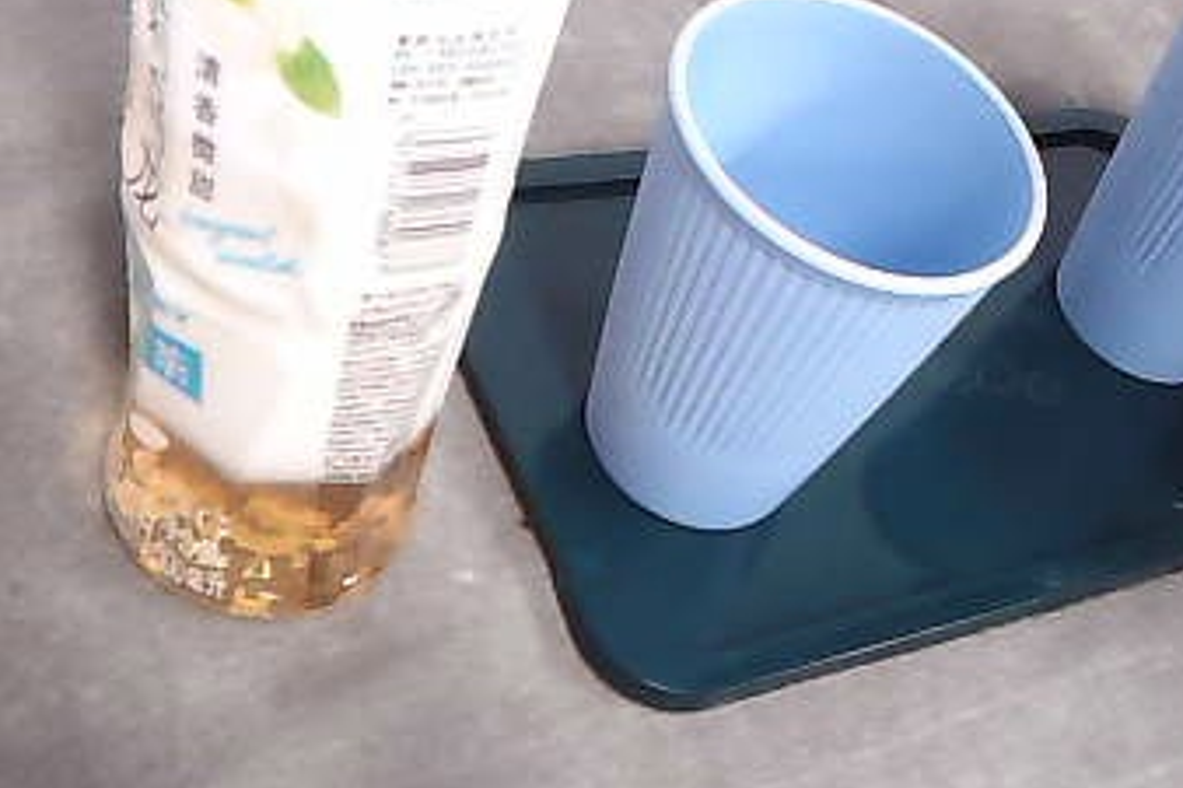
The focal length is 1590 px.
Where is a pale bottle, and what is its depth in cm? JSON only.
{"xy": [334, 131], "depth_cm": 22.9}
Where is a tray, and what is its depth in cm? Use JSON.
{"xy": [1006, 516], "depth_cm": 42.8}
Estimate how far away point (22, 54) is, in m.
0.402
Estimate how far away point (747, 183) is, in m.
0.374
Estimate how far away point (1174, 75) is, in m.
0.415
